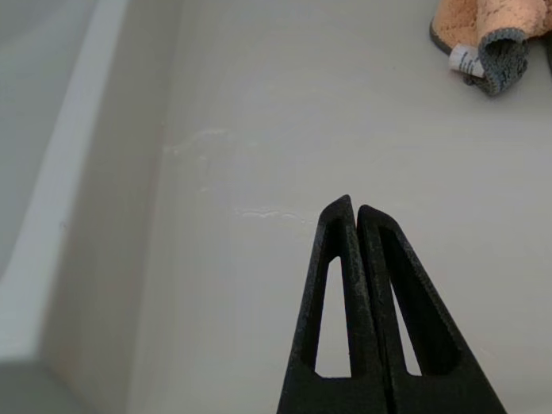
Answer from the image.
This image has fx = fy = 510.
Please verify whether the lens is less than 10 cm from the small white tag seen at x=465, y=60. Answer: no
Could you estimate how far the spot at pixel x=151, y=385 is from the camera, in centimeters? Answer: roughly 19.9 cm
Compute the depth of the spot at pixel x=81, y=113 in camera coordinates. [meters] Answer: roughly 0.214 m
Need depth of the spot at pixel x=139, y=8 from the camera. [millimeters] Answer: roughly 275 mm
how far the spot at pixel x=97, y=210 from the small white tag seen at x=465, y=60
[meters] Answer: roughly 0.194 m
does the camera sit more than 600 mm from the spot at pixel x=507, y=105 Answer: no
